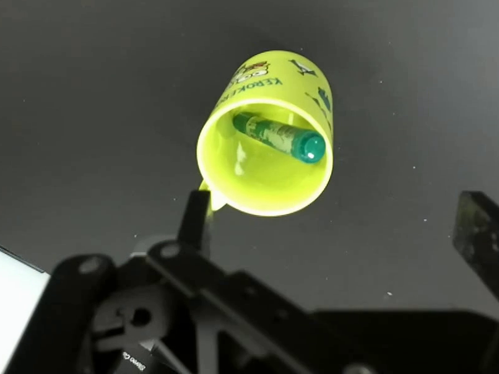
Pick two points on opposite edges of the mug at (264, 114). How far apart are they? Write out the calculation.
Physical size ≈ 12.2 cm
Opposite edges: (264, 52), (264, 216)
Apparent size = 216 − 52 = 164 px
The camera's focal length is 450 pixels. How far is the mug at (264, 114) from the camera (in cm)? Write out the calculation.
Depth = focal length × physical size ÷ apparent size = 450 × 12.2 ÷ 164 = 33.5 cm
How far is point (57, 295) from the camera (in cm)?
9.8
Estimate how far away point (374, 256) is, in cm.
43.6
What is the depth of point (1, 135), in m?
0.434
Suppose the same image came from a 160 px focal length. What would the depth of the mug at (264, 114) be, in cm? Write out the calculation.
Depth = focal length × physical size ÷ apparent size = 160 × 12.2 ÷ 164 = 11.9 cm
